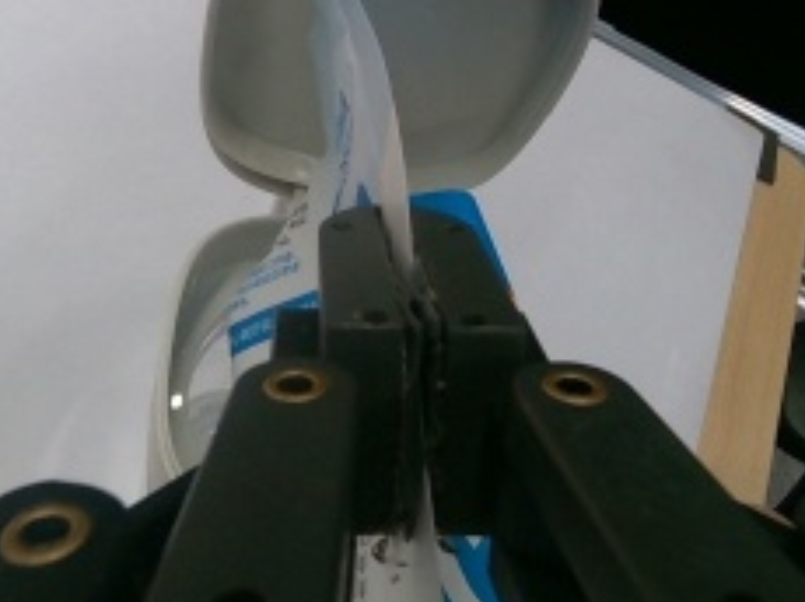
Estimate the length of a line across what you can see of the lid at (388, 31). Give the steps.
Real size ≈ 7.5 cm
Edges: (208, 31), (589, 31)
Size in pixels = 589 - 208 = 381 px
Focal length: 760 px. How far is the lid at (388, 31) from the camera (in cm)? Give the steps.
Depth = focal length × real size / size in pixels = 760 × 7.5 / 381 = 15.0 cm
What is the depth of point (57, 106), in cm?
30.9
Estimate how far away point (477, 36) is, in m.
0.156
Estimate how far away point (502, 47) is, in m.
0.158
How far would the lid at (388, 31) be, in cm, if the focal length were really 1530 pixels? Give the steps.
Depth = focal length × real size / size in pixels = 1530 × 7.5 / 381 = 30.1 cm
